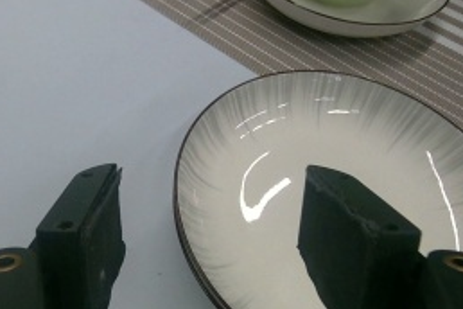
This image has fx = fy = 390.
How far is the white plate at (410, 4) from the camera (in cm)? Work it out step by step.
True size: about 12.7 cm
Opposite edges: (280, 11), (436, 11)
Apparent size = 436 - 280 = 156 px
Depth = focal length * true size / apparent size = 390 * 12.7 / 156 = 31.8 cm
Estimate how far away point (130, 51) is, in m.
0.304
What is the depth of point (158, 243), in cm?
22.1
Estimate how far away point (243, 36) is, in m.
0.320
